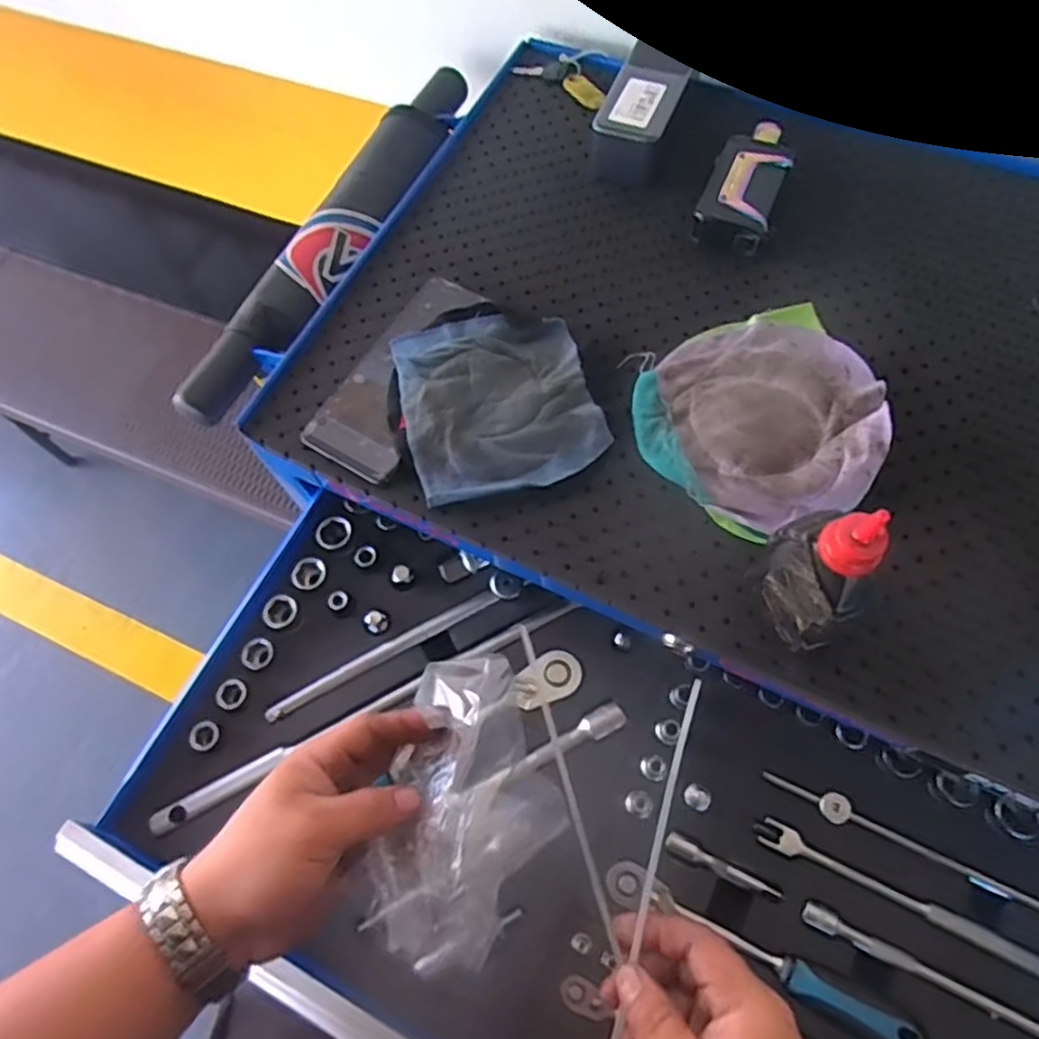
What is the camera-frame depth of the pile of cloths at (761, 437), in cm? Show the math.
Edges: (655, 472), (882, 381)
True size across the view ≈ 16.0 cm
Size in pixels = √((882 − 655)² + (472 − 381)²) = 245 px
Focal length ≈ 710 px
Distance = focal length × true size / size in pixels = 710 × 16.0 / 245 = 46.4 cm
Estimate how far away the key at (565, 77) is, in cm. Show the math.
Edges: (512, 66), (600, 108)
True size across the view ≈ 8.6 cm
Size in pixels = √((600 − 512)² + (108 − 66)²) = 98 px
Distance = focal length × true size / size in pixels = 710 × 8.6 / 98 = 62.3 cm
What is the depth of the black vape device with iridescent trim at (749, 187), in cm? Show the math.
Edges: (768, 120), (722, 245)
True size across the view ≈ 10.3 cm
Size in pixels = √((768 − 722)² + (245 − 120)²) = 133 px
Distance = focal length × true size / size in pixels = 710 × 10.3 / 133 = 55.0 cm
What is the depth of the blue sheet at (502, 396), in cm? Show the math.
Edges: (403, 436), (585, 375)
True size across the view ≈ 13.2 cm
Size in pixels = √((585 − 403)² + (436 − 375)²) = 192 px
Distance = focal length × true size / size in pixels = 710 × 13.2 / 192 = 48.8 cm
